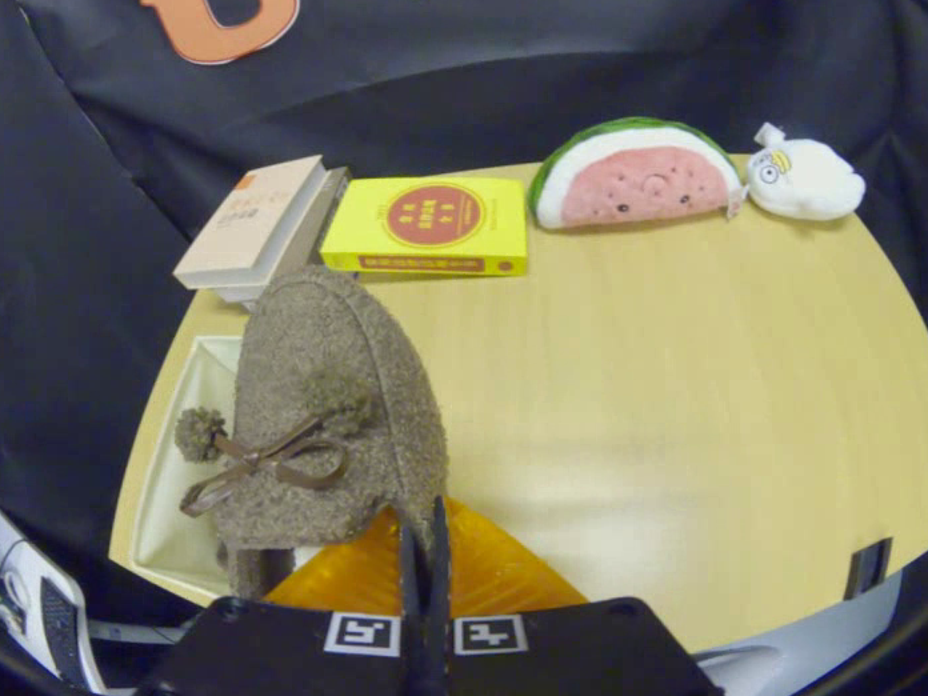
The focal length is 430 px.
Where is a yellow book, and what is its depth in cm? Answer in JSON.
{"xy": [431, 224], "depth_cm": 55.9}
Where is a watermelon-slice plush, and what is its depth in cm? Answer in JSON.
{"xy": [632, 174], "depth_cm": 48.3}
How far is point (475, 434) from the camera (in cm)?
41.2
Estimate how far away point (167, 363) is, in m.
0.56
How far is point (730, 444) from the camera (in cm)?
33.4
